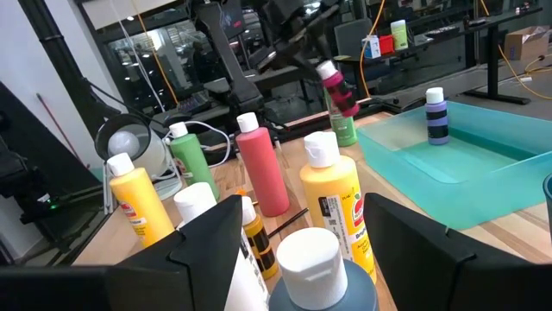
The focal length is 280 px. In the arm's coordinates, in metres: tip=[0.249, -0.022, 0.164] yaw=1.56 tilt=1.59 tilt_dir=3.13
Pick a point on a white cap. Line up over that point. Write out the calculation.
White cap: at (309, 257)
Where the gripper would land: (327, 265)
Gap right in the picture ≈ -0.006 m
Gap up in the picture ≈ 0.003 m
Picture right, in the arm's axes = (cos(yaw), sin(yaw)) = (cos(1.56), sin(1.56)) = (0.011, 1.000)
Picture up, in the arm's axes = (-sin(yaw), cos(yaw)) = (-1.000, 0.011)
Move = gap right × picture right + gap up × picture up = -0.006 × (0.011, 1.000) + 0.003 × (-1.000, 0.011) = (-0.003, -0.006) m
Target = tip + move = (0.249, -0.022) + (-0.003, -0.006) = (0.246, -0.028) m
Length of the move = √((-0.003)² + (-0.006)²) = 0.007 m
Lined up before the move (within 0.02 m)? 0.007 < 0.02, so yes
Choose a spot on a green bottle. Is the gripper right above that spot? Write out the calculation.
Green bottle: at (191, 160)
Where the gripper would land: (327, 265)
Gap right in the picture ≈ -0.204 m
Gap up in the picture ≈ 0.379 m
Picture right, in the arm's axes = (cos(yaw), sin(yaw)) = (cos(1.56), sin(1.56)) = (0.011, 1.000)
Picture up, in the arm's axes = (-sin(yaw), cos(yaw)) = (-1.000, 0.011)
Move = gap right × picture right + gap up × picture up = -0.204 × (0.011, 1.000) + 0.379 × (-1.000, 0.011) = (-0.381, -0.200) m
Target = tip + move = (0.249, -0.022) + (-0.381, -0.200) = (-0.132, -0.222) m
Length of the move = √((-0.381)² + (-0.200)²) = 0.430 m
Lined up (within 0.02 m)? 0.430 ≥ 0.02, so no
